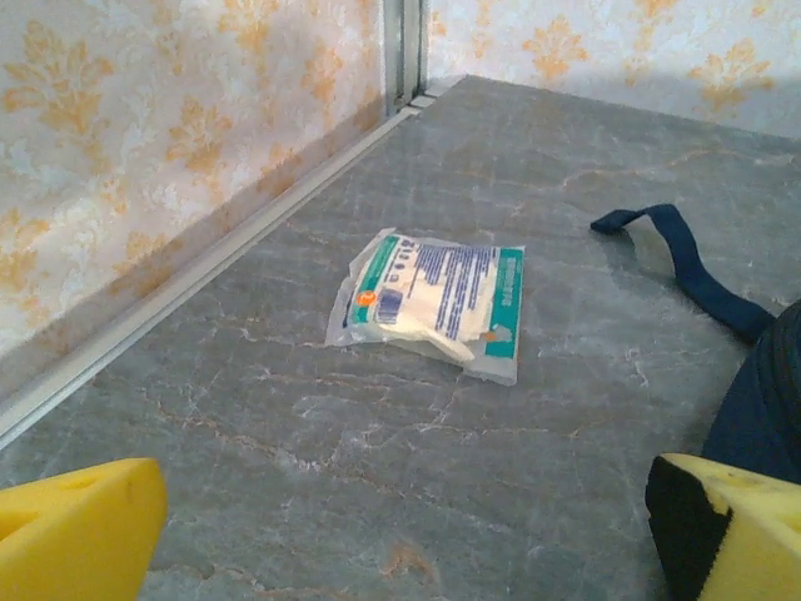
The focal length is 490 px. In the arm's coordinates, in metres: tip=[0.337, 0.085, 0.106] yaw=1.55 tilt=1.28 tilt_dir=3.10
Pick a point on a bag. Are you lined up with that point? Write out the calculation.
Bag: pixel (432, 297)
Spot straight below the gripper: below the image
Gap right in the image ~ 0.019 m
Gap up in the image ~ 0.139 m
Image right, in the arm's axes = (cos(yaw), sin(yaw)) = (cos(1.55), sin(1.55)) = (0.021, 1.000)
Image up, in the arm's axes = (-sin(yaw), cos(yaw)) = (-1.000, 0.021)
Move = gap right * image right + gap up * image up = 0.019 * (0.021, 1.000) + 0.139 * (-1.000, 0.021) = (-0.139, 0.022) m
Goal = tip + move = (0.337, 0.085) + (-0.139, 0.022) = (0.198, 0.107) m
Distance to move = sqrt((-0.139)**2 + 0.022**2) = 0.141 m
Lined up (within 0.02 m)? 0.141 >= 0.02, so no
